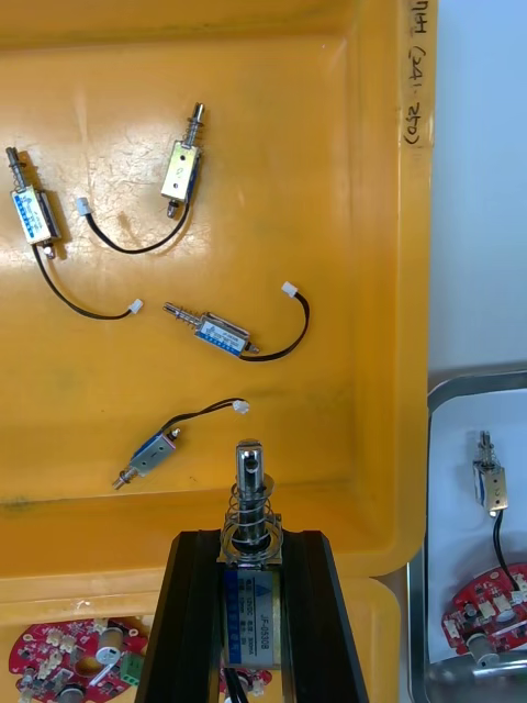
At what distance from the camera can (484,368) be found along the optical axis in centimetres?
27.7

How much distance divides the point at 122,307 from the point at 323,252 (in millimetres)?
125

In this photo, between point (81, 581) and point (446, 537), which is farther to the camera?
point (446, 537)

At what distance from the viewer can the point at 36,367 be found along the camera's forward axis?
0.266m

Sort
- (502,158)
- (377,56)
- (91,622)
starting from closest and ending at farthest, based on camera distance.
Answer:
1. (377,56)
2. (502,158)
3. (91,622)

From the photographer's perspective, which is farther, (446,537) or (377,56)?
(446,537)

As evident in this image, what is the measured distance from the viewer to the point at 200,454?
28.2 centimetres

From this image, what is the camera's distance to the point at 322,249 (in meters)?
0.257

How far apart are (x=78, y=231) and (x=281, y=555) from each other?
22.0 centimetres

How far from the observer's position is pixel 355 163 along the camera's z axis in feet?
0.795

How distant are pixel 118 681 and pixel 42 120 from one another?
37.9 centimetres

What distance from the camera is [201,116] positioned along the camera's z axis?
235 millimetres

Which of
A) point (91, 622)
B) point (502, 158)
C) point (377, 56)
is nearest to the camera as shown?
point (377, 56)

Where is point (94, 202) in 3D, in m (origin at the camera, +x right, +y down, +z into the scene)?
(-0.091, -0.080, 0.247)

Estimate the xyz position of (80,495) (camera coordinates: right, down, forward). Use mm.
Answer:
(-115, 103, 285)

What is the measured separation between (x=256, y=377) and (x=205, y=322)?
0.051 m

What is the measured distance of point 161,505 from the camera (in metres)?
0.278

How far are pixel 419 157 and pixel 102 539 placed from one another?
26.0cm

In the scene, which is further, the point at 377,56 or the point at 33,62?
the point at 33,62

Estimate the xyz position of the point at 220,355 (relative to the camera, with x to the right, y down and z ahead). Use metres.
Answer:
(-0.020, 0.009, 0.269)

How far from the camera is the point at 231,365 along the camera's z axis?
0.886 feet

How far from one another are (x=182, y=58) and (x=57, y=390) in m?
0.207

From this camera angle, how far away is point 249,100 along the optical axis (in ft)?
0.785
